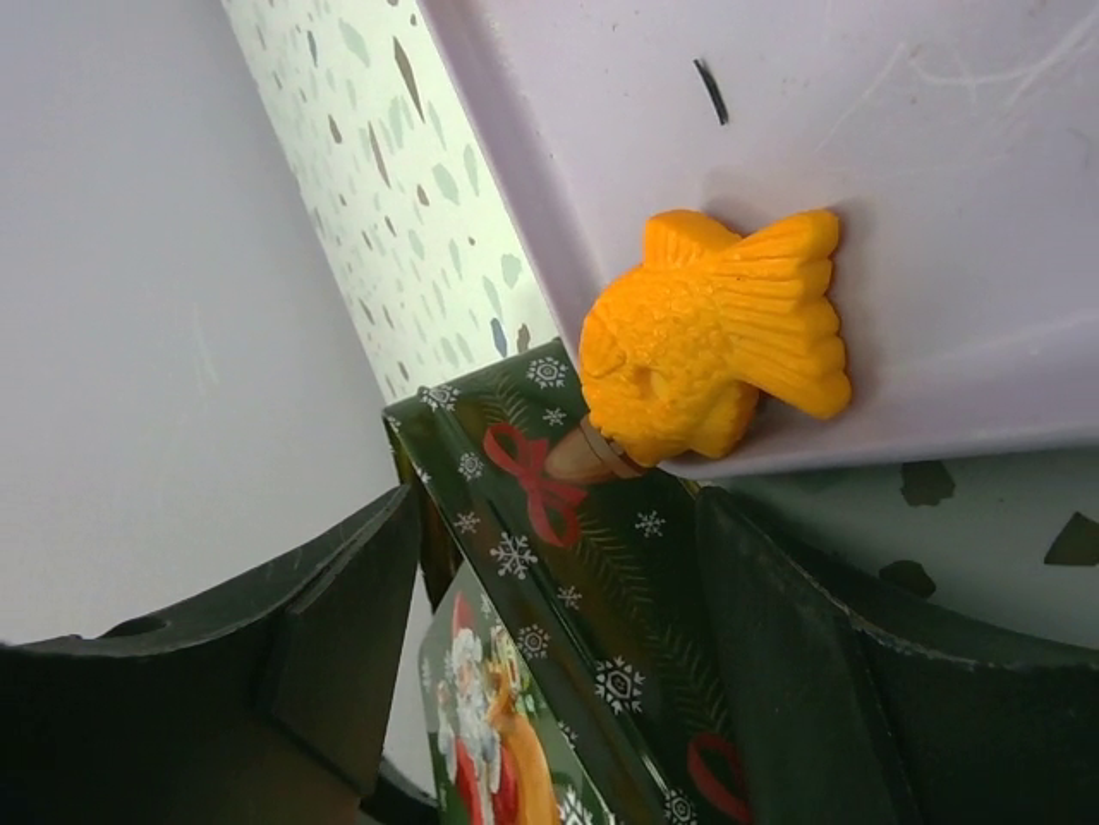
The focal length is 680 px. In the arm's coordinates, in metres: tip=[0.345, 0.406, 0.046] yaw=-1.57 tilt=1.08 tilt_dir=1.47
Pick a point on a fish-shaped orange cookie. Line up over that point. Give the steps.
Fish-shaped orange cookie: pixel (723, 317)
Where the gripper would land: (556, 504)
Offset right in the image ≈ 0.022 m
Offset up in the image ≈ 0.058 m
Image right, in the arm's axes = (cos(yaw), sin(yaw)) = (cos(-1.57), sin(-1.57)) = (0.001, -1.000)
Image up, in the arm's axes = (-sin(yaw), cos(yaw)) = (1.000, 0.001)
Move = offset right × image right + offset up × image up = 0.022 × (0.001, -1.000) + 0.058 × (1.000, 0.001) = (0.058, -0.022) m
New position = tip + move = (0.345, 0.406) + (0.058, -0.022) = (0.403, 0.384) m
Distance to move = √(0.058² + (-0.022)²) = 0.062 m
Already lined up (within 0.02 m)? 0.062 ≥ 0.02, so no
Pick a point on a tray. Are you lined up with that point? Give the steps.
Tray: pixel (936, 121)
Where the gripper would land: (556, 504)
Offset right in the image ≈ 0.036 m
Offset up in the image ≈ 0.089 m
Image right, in the arm's axes = (cos(yaw), sin(yaw)) = (cos(-1.57), sin(-1.57)) = (0.001, -1.000)
Image up, in the arm's axes = (-sin(yaw), cos(yaw)) = (1.000, 0.001)
Move = offset right × image right + offset up × image up = 0.036 × (0.001, -1.000) + 0.089 × (1.000, 0.001) = (0.089, -0.036) m
New position = tip + move = (0.345, 0.406) + (0.089, -0.036) = (0.434, 0.370) m
Distance to move = √(0.089² + (-0.036)²) = 0.096 m
Lined up (within 0.02 m)? 0.096 ≥ 0.02, so no
